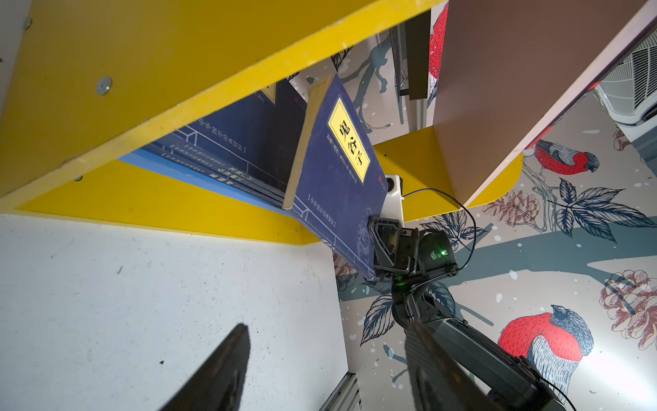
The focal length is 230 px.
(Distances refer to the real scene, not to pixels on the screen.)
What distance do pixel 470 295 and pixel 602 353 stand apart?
0.294 meters

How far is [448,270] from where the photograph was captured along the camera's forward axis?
15.08 inches

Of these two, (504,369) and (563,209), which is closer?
(504,369)

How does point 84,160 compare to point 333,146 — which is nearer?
point 84,160

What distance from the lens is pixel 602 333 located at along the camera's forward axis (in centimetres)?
58.6

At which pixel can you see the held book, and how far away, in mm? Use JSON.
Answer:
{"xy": [338, 170], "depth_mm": 220}

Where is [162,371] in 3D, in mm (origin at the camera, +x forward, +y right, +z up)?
(251, -179, -174)

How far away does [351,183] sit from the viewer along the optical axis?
24.4cm

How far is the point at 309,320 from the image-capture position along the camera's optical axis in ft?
1.896

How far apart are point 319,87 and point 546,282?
0.827 m

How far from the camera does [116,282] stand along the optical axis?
231mm

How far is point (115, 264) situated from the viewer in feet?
0.767

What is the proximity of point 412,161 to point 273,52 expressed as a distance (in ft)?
1.709

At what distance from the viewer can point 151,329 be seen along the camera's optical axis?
250mm

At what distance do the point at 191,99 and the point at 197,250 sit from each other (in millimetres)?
274

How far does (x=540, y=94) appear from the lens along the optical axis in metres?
0.173

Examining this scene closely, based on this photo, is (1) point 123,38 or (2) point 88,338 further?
(2) point 88,338

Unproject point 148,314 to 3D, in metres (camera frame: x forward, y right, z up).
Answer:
(0.250, -0.194, -0.116)
